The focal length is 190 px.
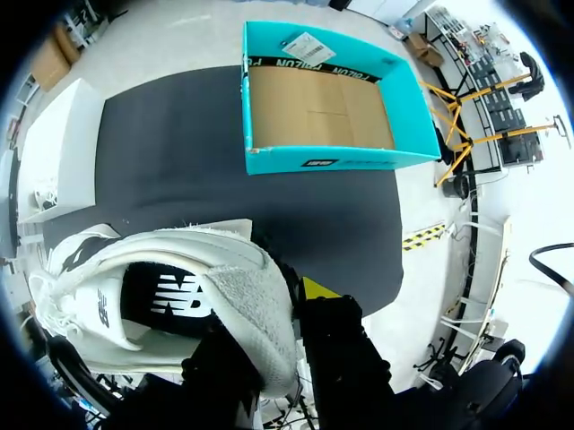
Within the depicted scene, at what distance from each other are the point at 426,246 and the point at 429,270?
11.68 inches

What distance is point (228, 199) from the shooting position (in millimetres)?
363

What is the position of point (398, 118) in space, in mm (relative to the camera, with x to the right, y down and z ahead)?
(297, -251, 405)

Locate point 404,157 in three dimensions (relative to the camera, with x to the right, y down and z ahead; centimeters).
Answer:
(22.0, -10.4, 30.3)

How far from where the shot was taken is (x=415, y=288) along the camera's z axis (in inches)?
59.06

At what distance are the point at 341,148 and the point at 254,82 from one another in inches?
11.24

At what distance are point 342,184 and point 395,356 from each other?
2403 millimetres

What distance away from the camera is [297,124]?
0.388 m

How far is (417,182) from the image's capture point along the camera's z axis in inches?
57.79

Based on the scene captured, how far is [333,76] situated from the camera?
1.339 feet

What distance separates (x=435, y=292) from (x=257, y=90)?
8.347 feet

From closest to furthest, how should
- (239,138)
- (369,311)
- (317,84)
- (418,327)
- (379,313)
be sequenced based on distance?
(239,138) → (317,84) → (369,311) → (379,313) → (418,327)

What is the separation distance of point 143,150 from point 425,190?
2045 mm

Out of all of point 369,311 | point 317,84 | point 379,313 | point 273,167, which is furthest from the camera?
point 379,313

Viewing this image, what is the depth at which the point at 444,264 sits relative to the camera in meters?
1.632

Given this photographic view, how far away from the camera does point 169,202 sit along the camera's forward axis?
0.334 m

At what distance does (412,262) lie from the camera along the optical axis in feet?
4.801

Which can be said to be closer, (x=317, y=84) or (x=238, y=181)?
(x=238, y=181)

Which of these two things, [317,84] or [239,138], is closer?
[239,138]

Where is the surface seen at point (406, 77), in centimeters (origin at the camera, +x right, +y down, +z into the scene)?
(30.4, -34.6, 32.5)

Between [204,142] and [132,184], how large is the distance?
0.192m

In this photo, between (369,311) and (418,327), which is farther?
(418,327)

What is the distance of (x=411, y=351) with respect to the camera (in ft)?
5.201
